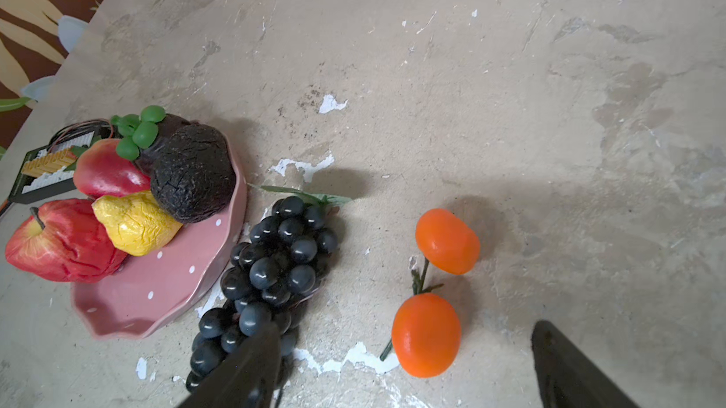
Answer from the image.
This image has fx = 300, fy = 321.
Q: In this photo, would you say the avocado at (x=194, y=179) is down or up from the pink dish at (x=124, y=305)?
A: Up
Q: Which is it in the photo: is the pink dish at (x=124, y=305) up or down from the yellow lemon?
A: Down
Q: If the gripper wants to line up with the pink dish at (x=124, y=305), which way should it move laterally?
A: Left
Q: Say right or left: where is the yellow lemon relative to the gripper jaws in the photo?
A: Left
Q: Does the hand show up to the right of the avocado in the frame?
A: Yes
